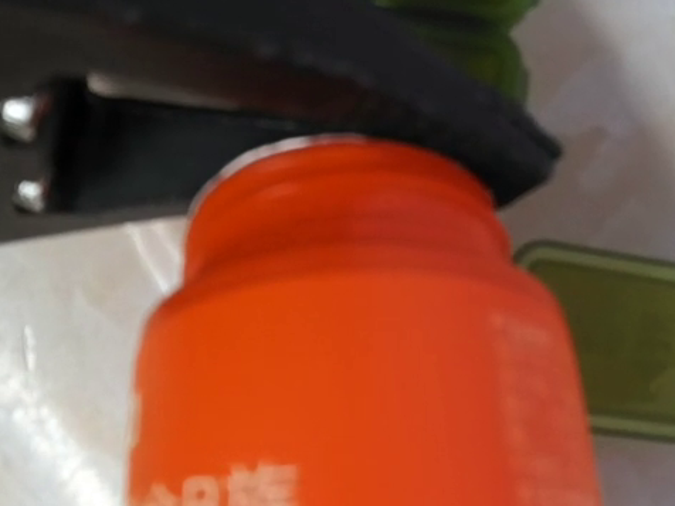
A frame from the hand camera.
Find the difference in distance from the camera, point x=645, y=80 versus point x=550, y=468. roughly 67 mm
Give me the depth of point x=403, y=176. roughly 76 mm
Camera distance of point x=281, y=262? roughly 64 mm
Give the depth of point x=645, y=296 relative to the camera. roughly 109 mm
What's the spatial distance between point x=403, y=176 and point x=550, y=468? roughly 34 mm
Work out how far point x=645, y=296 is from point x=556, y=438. roughly 56 mm
